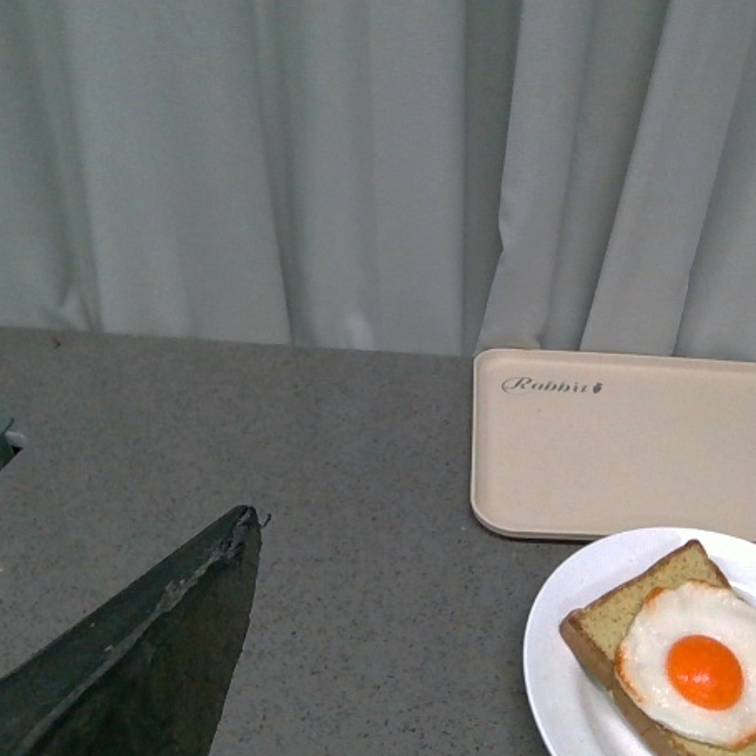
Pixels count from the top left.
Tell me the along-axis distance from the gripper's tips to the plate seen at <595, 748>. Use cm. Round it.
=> 13 cm
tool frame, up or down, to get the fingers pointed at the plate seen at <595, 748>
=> Down
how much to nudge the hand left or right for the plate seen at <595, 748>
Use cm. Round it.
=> Right: 6 cm
